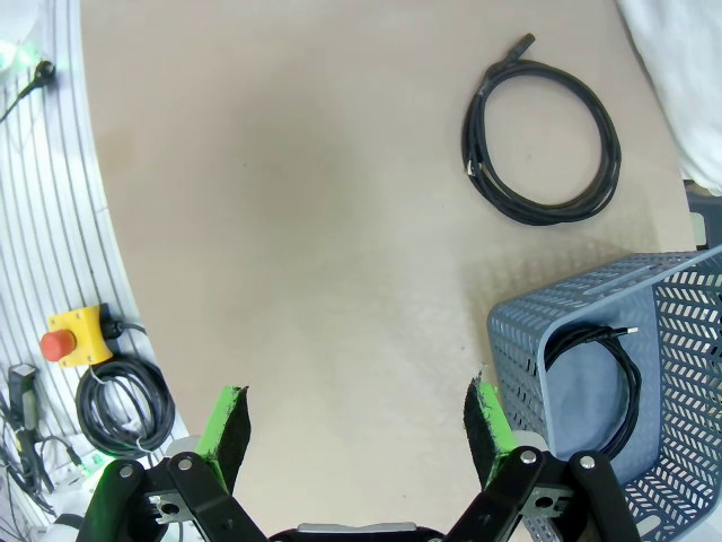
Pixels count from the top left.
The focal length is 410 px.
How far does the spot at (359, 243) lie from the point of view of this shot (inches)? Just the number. 13.7
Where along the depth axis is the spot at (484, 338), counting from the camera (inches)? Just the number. 14.3
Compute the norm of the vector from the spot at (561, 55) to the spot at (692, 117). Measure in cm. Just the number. 16.7
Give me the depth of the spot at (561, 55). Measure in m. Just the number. 0.339
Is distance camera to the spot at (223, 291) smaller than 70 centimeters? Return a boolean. true
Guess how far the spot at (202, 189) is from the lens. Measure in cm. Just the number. 33.8
